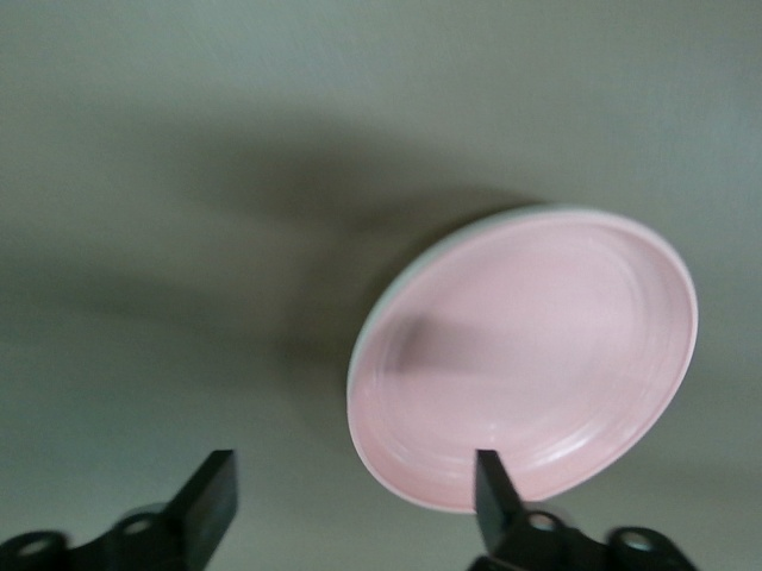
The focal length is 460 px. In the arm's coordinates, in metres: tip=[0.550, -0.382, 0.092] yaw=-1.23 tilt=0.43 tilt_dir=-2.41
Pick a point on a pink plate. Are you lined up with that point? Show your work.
Pink plate: at (532, 339)
Going straight down, the gripper lands at: (333, 324)
Offset right in the image ~ 0.111 m
Offset up in the image ~ -0.018 m
Image right, in the arm's axes = (cos(yaw), sin(yaw)) = (cos(-1.23), sin(-1.23)) = (0.334, -0.942)
Image up, in the arm's axes = (-sin(yaw), cos(yaw)) = (0.942, 0.334)
Move = offset right * image right + offset up * image up = 0.111 * (0.334, -0.942) + (-0.018) * (0.942, 0.334) = (0.020, -0.111) m
Target = tip + move = (0.550, -0.382) + (0.020, -0.111) = (0.570, -0.493) m
Length of the move = sqrt(0.020**2 + (-0.111)**2) = 0.113 m
Lined up (within 0.02 m)? 0.113 >= 0.02, so no
